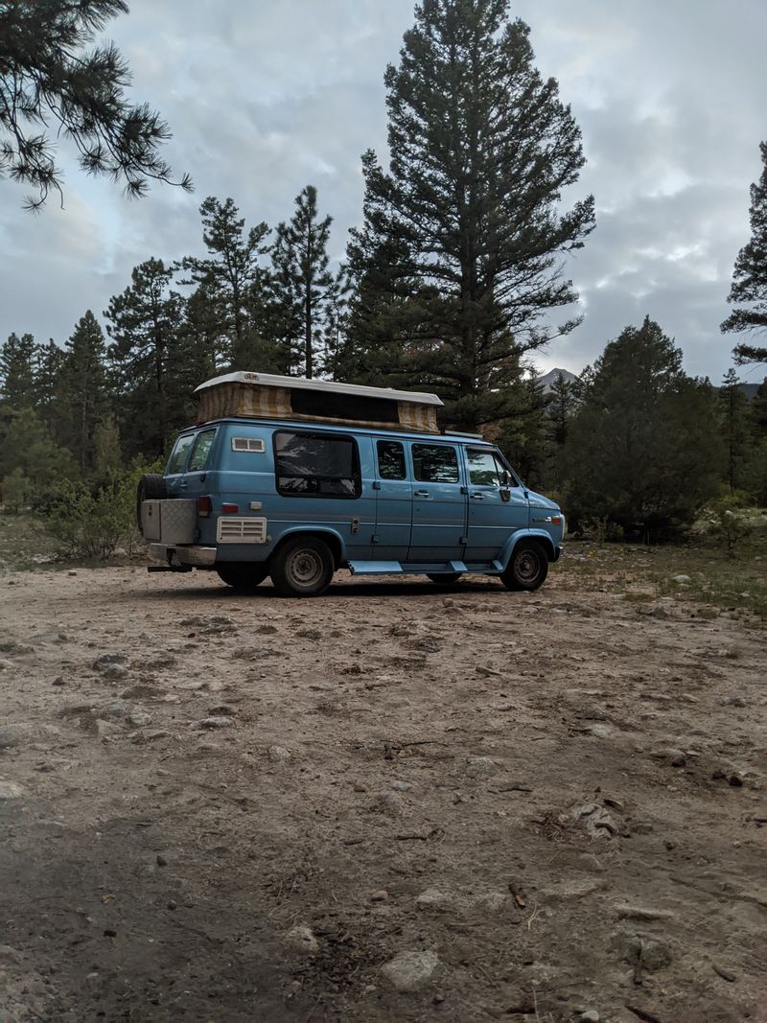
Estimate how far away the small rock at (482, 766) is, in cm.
343.4
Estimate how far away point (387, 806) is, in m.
3.039
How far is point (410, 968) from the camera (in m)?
2.008
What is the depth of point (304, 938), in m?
2.145
